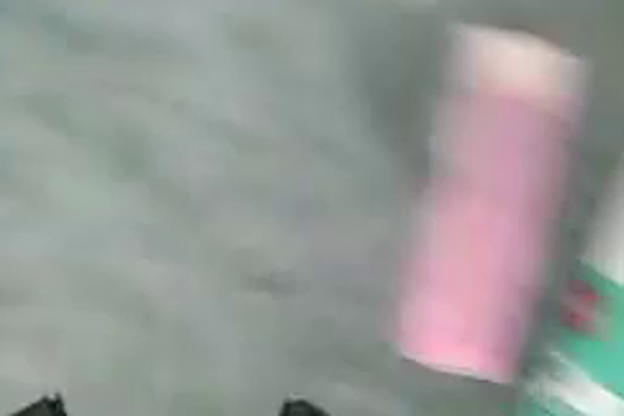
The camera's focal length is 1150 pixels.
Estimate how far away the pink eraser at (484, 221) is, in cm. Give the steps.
Physical size ≈ 6.1 cm
Endpoints: (453, 374), (524, 35)
Size in pixels = sqrt((524 - 453)^2 + (374 - 35)^2) = 346 px
Distance from the camera = focal length * physical size / size in pixels = 1150 * 6.1 / 346 = 20.3 cm
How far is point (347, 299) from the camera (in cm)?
22.2
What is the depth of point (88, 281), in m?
0.22
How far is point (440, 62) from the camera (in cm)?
21.4
